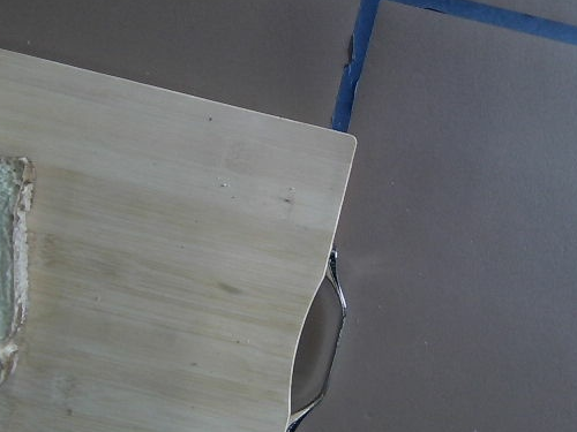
Compute the depth of the spot at (20, 282) in camera coordinates. -> 29.5 cm
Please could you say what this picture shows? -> It shows a light wooden board with a metal handle on a grey-brown surface marked with blue strips, with part of a rough-edged greenish object at the left.
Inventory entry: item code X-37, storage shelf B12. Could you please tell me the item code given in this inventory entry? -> The item code is X-37.
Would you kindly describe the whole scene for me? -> A pale wooden board with a visible grain and a curved metal handle at its edge lies on a plain grey-brown surface. Strips of blue, somewhat worn tape or lines cross the surface near the top. At the left edge, part of a greenish object with a rough, pale border is visible on the board.
How far off is the spot at (203, 1) from the metal handle near (343, 310)? -> 19.5 cm
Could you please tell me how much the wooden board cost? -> Can't tell from the photo.
